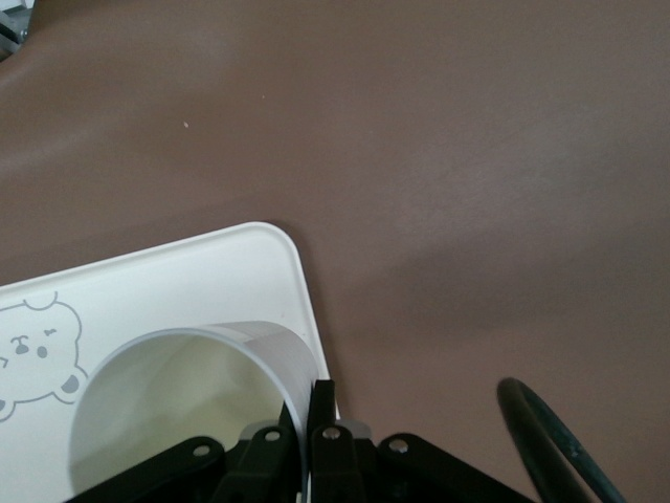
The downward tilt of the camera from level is 88 deg.
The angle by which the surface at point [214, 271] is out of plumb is 89 deg.
